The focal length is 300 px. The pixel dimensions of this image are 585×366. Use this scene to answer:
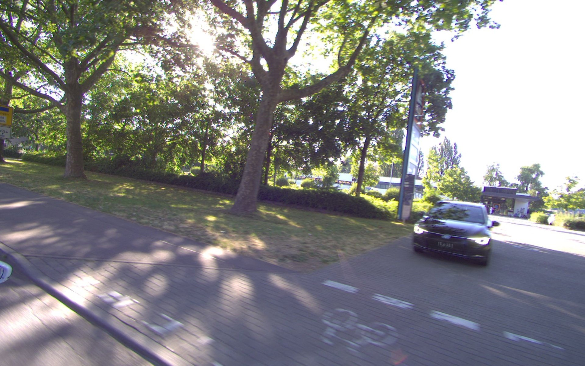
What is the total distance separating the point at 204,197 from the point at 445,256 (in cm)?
1393

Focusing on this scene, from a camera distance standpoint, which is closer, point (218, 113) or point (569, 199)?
point (218, 113)

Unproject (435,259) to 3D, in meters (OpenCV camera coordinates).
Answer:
(3.53, 1.63, 7.47)

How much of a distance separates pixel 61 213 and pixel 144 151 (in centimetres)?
2575

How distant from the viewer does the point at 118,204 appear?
10.1 m

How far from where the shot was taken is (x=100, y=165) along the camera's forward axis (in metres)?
31.1

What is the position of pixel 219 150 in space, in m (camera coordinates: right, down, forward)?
(-7.24, -3.84, 29.48)

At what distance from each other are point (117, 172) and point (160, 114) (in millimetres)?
11833

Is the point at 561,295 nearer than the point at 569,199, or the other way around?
the point at 561,295

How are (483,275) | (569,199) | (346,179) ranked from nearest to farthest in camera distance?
(483,275) < (569,199) < (346,179)

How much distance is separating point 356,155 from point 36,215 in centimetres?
1809

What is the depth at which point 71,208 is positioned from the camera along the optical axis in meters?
8.63

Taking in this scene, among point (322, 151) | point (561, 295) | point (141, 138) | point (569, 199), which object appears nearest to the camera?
point (561, 295)

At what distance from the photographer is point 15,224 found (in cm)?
597

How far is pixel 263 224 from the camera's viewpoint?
940 cm

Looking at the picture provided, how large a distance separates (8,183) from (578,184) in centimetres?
5858

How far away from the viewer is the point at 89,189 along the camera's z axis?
48.6 ft

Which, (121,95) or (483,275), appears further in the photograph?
(121,95)

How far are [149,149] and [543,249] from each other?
3057cm

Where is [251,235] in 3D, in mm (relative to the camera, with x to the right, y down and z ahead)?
(-1027, 1029, 7254)

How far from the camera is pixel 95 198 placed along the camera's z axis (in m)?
10.8

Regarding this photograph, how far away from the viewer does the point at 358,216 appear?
16048mm

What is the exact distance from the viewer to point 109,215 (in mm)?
8133
